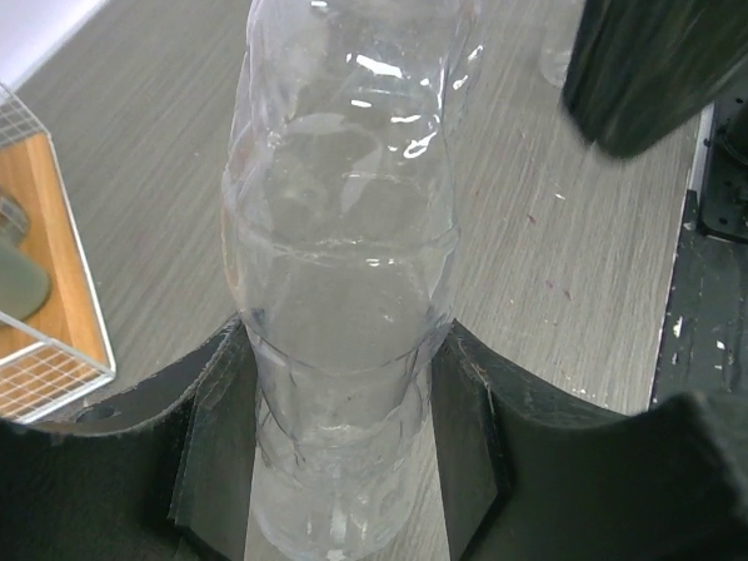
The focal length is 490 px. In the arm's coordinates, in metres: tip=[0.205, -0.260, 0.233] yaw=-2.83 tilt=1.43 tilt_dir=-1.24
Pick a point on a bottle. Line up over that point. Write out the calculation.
Bottle: pixel (363, 56)
Where the gripper would land: (346, 323)
Offset right in the picture ≈ 0.014 m
Offset up in the picture ≈ 0.024 m
Picture right, in the arm's axes = (cos(yaw), sin(yaw)) = (cos(-2.83), sin(-2.83)) = (-0.952, -0.307)
Picture up, in the arm's axes = (-sin(yaw), cos(yaw)) = (0.307, -0.952)
Move = offset right · picture right + offset up · picture up = 0.014 · (-0.952, -0.307) + 0.024 · (0.307, -0.952) = (-0.006, -0.027) m
Target = tip + move = (0.205, -0.260) + (-0.006, -0.027) = (0.199, -0.287) m
Length of the move = √((-0.006)² + (-0.027)²) = 0.028 m
Already lined up (within 0.02 m)? 0.028 ≥ 0.02, so no
